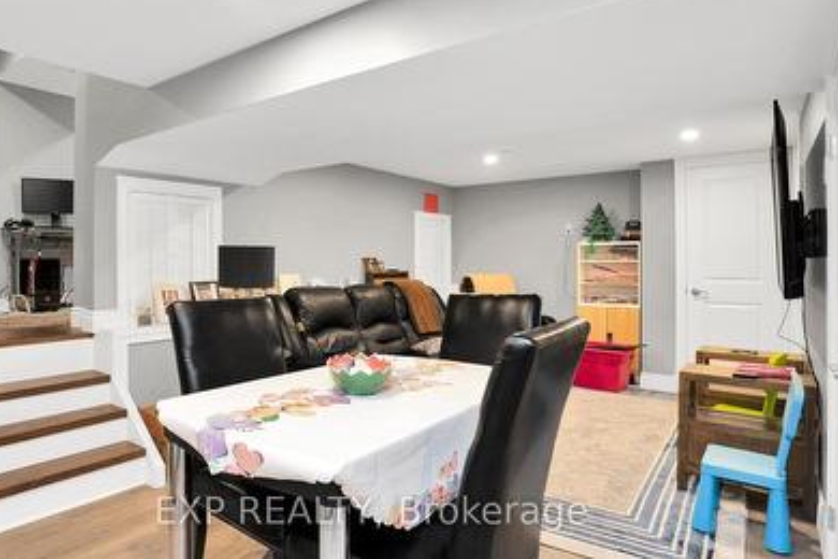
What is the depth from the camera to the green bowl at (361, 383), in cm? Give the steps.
Edge pixels: (334, 382), (389, 382)
True size across the line of sight ≈ 20.1 cm
Size in pixels = 389 − 334 = 55 px
Focal length ≈ 520 px
Depth = focal length × true size ÷ size in pixels = 520 × 20.1 ÷ 55 = 190.0 cm
